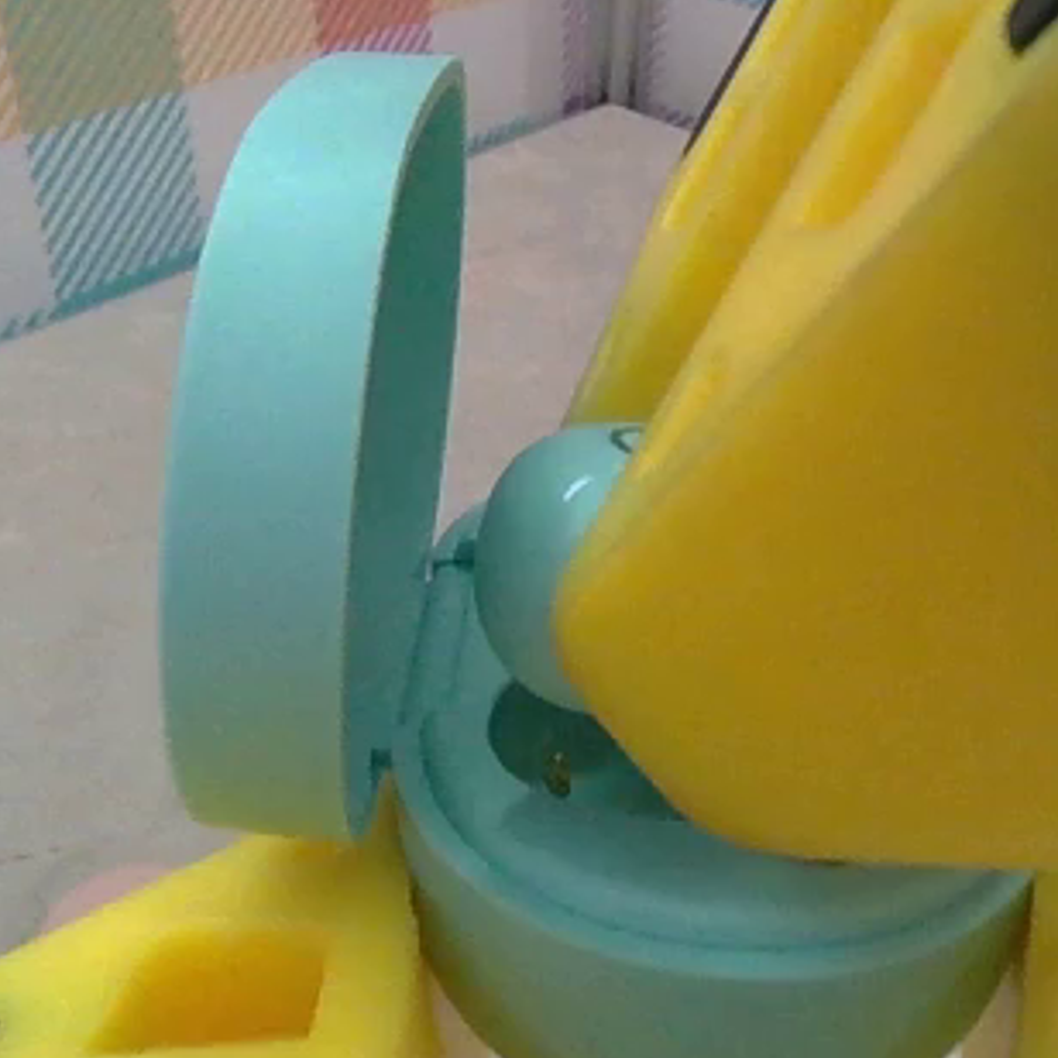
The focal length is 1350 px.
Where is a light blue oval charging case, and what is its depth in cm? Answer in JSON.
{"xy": [678, 980], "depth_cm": 6.3}
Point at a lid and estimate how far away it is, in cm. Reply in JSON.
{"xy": [328, 293], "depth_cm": 5.6}
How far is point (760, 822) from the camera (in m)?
0.057
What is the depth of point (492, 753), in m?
0.073
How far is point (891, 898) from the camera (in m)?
0.066
